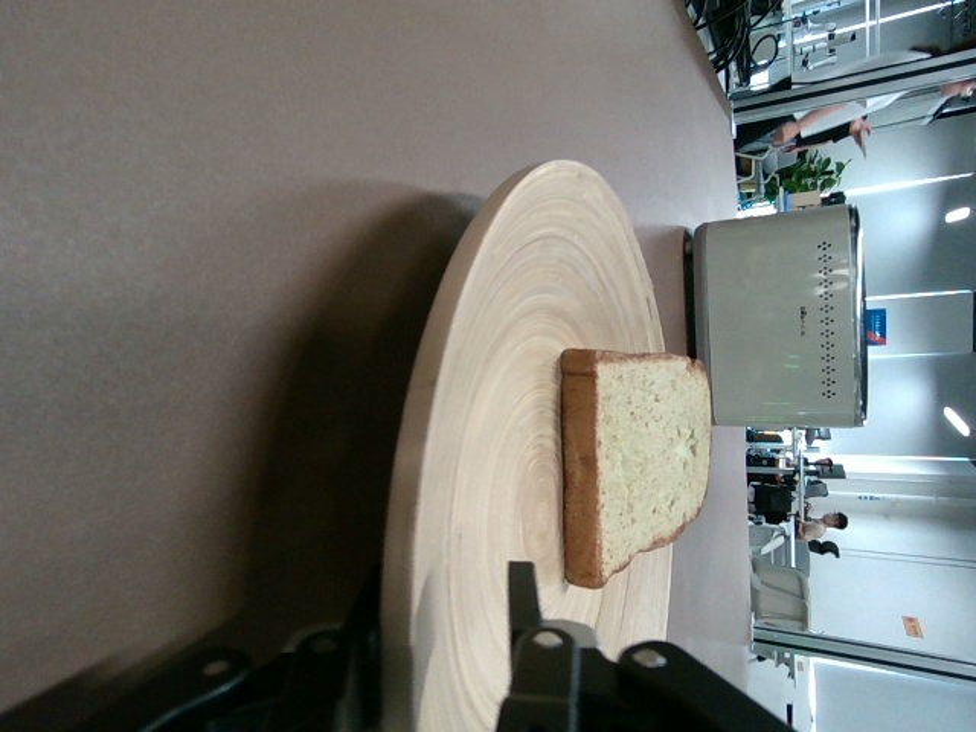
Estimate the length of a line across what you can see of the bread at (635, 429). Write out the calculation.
Physical size: about 9.9 cm
Opposite edges: (635, 354), (635, 557)
Apparent size = 557 - 354 = 203 px
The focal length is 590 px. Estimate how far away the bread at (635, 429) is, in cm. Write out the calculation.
Distance = focal length * physical size / apparent size = 590 * 9.9 / 203 = 28.8 cm
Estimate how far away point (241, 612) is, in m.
0.143
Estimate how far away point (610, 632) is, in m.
0.304
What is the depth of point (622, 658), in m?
0.112
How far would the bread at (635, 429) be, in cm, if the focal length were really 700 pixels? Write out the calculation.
Distance = focal length * physical size / apparent size = 700 * 9.9 / 203 = 34.1 cm
